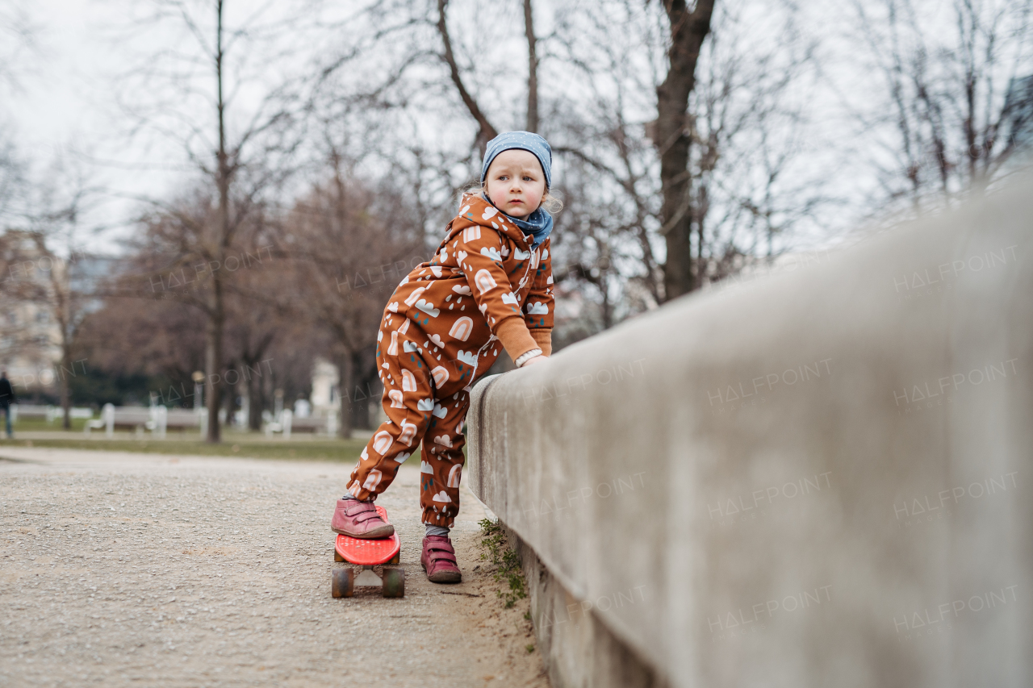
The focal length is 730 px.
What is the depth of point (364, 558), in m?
2.45
